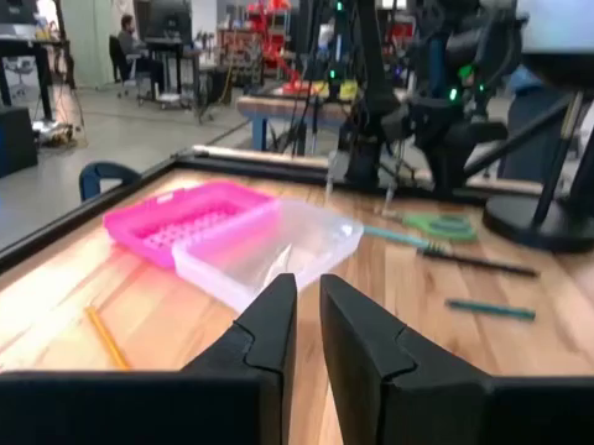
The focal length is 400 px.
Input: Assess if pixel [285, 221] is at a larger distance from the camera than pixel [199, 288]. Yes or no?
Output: yes
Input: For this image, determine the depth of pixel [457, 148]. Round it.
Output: 55 cm
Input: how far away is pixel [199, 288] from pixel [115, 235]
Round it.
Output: 15 cm
